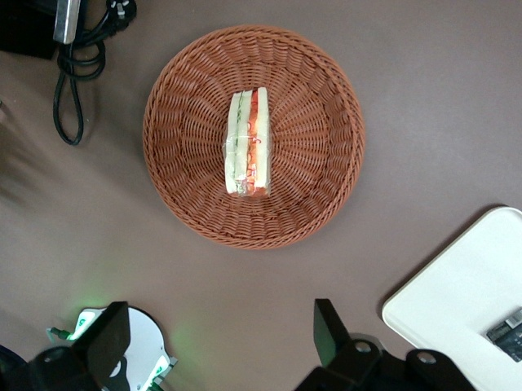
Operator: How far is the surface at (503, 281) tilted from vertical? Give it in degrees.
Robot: 90°
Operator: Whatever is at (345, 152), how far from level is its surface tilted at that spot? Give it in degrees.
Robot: 63°
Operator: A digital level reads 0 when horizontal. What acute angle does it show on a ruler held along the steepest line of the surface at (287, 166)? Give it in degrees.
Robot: 8°
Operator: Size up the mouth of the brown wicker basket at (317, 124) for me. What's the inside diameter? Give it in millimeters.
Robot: 274 mm
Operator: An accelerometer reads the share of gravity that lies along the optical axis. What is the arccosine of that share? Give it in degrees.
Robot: 17°
